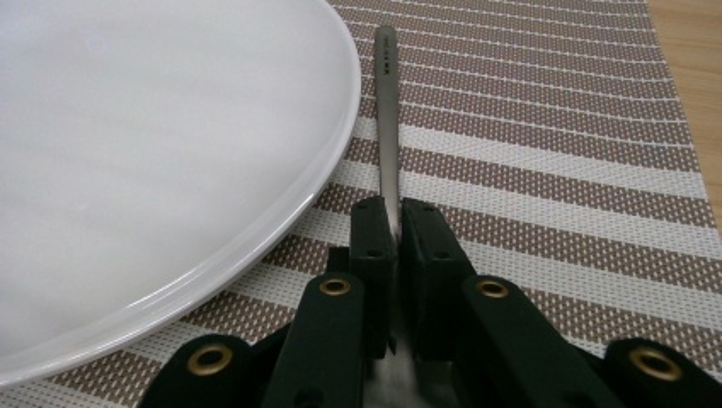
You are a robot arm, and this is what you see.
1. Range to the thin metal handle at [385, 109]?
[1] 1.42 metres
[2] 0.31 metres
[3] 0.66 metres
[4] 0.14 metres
[4] 0.14 metres
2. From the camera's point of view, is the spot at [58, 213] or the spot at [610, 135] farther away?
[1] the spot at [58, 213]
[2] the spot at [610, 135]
[2] the spot at [610, 135]
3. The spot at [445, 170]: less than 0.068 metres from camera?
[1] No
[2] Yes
[1] No
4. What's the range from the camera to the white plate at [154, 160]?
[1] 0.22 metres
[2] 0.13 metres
[2] 0.13 metres
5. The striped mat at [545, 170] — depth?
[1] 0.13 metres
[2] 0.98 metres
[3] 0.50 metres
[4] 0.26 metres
[1] 0.13 metres
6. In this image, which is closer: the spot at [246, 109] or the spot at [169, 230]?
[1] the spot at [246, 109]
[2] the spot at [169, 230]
[2] the spot at [169, 230]
